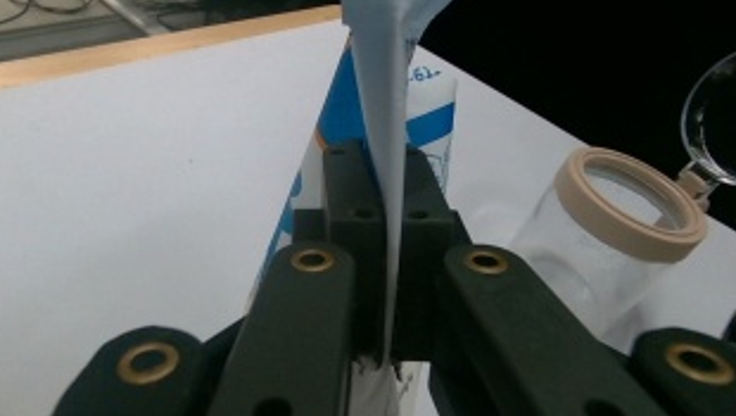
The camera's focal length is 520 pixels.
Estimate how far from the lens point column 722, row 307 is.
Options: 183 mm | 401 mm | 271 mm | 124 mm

401 mm

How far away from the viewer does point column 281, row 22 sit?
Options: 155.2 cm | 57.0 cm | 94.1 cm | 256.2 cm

57.0 cm

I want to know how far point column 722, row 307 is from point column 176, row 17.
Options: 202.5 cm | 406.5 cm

202.5 cm

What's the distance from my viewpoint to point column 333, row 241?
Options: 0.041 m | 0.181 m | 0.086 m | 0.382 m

0.086 m

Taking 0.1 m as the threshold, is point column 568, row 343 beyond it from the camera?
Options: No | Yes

No

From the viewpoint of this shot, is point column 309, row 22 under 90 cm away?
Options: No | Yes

Yes

